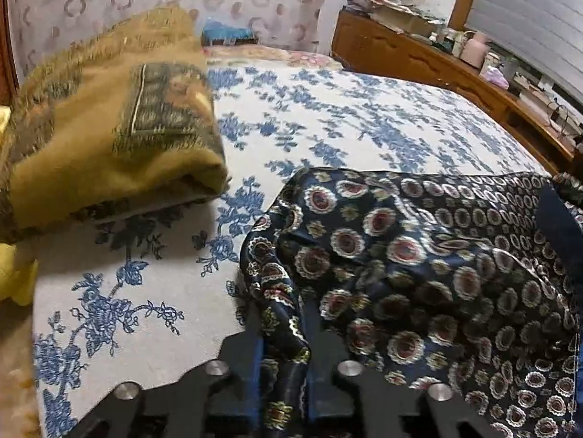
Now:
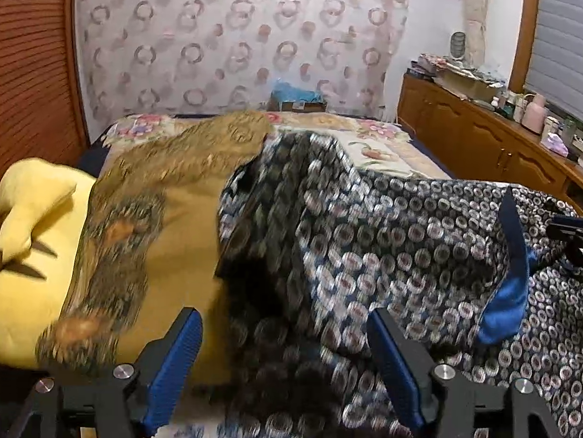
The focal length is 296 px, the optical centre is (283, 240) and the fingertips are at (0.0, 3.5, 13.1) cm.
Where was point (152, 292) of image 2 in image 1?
[59, 133]
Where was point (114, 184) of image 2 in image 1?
[36, 82]
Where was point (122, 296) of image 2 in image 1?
[31, 148]
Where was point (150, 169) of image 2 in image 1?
[69, 61]
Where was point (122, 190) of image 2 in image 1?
[43, 84]
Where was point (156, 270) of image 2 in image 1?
[64, 117]
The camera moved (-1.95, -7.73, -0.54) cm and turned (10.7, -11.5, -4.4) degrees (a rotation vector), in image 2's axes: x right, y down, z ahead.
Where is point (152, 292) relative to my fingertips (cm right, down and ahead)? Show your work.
In image 1: (59, 133)
Lens distortion: too large to triangulate
Depth by eye ≈ 16.7 cm
Right of the camera ≈ -8.1 cm
Down from the camera ≈ 3.2 cm
Offset = (right, down, depth) − fingertips = (-8.1, 3.2, 16.7) − (0.0, 3.5, 13.1) = (-8.1, -0.3, 3.6) cm
Between the fingers? no
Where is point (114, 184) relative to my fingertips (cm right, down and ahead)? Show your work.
In image 1: (36, 82)
Lens distortion: too large to triangulate
Depth by eye ≈ 26.5 cm
Right of the camera ≈ -17.4 cm
Down from the camera ≈ -5.7 cm
Offset = (right, down, depth) − fingertips = (-17.4, -5.7, 26.5) − (0.0, 3.5, 13.1) = (-17.4, -9.2, 13.4) cm
Between the fingers? no
